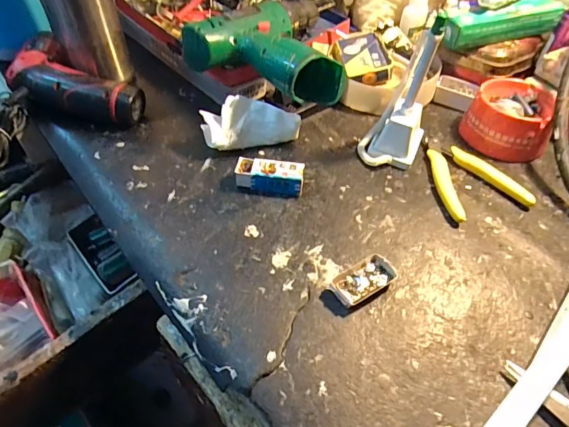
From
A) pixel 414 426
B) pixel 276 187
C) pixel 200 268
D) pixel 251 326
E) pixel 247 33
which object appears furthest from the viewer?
pixel 247 33

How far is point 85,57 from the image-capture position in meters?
0.45

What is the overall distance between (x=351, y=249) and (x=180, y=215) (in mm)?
149

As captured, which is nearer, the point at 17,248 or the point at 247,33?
the point at 247,33

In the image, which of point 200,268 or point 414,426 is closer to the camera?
point 414,426

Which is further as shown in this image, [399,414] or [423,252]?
[423,252]

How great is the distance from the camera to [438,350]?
0.29 meters

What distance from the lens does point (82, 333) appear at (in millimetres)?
378

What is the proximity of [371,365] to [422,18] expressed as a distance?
45.1 cm

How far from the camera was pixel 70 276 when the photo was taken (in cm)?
43.0

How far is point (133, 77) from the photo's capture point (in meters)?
0.51

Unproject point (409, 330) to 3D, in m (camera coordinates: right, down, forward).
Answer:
(0.089, 0.084, 0.299)

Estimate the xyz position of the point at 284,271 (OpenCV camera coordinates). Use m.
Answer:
(0.000, 0.045, 0.326)

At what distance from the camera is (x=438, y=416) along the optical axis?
26.4cm

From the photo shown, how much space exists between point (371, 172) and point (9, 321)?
383 mm

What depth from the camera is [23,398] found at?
1.262 ft

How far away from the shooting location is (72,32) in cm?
43.8

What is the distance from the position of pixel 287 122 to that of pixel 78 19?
24.2 cm

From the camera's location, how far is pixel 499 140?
0.42 metres

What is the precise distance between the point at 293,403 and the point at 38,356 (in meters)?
0.24

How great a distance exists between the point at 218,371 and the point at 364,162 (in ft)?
0.78

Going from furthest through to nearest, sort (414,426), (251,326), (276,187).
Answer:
(276,187)
(251,326)
(414,426)

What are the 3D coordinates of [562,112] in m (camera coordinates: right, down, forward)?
(0.264, -0.096, 0.398)
